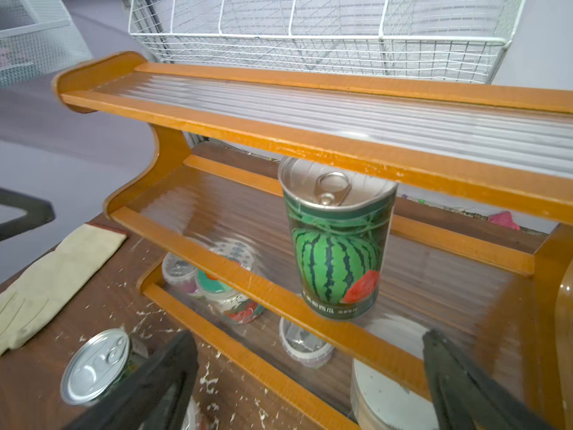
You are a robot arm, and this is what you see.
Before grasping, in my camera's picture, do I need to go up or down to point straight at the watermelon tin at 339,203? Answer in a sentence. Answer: To be aimed dead at the watermelon tin at 339,203, I should move in my camera view up.
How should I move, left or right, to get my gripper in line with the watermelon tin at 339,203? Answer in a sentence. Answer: Horizontally, the watermelon tin at 339,203 is offset from the gripper to the right.
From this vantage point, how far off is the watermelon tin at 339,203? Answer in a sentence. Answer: From the viewpoint of this photo, the watermelon tin at 339,203 is 129 millimetres away.
